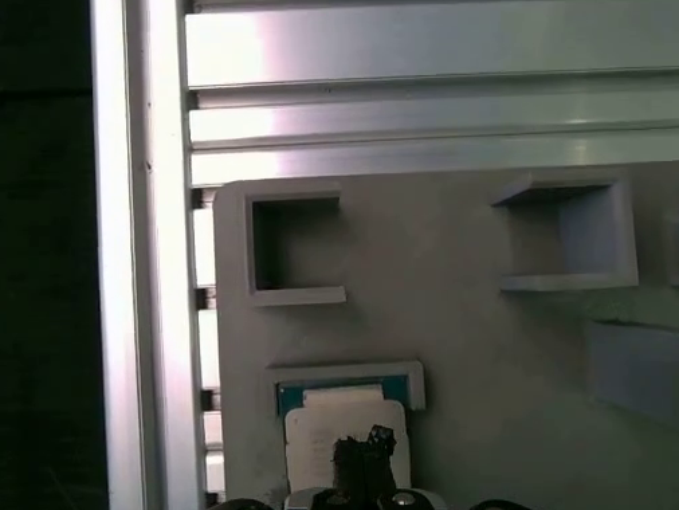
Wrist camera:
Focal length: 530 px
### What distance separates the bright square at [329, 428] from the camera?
187 millimetres.

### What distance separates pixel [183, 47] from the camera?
214 millimetres.

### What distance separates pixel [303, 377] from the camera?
191 millimetres.

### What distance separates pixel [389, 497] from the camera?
119 millimetres.

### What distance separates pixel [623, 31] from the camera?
221 millimetres.

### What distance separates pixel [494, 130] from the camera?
218 millimetres.

